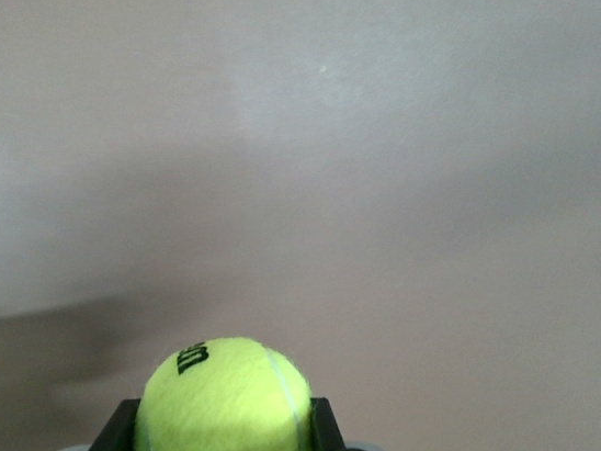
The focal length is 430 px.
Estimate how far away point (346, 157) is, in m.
0.376
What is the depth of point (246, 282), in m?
0.406
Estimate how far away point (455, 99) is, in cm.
36.5
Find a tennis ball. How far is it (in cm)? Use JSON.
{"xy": [224, 418], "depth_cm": 12.8}
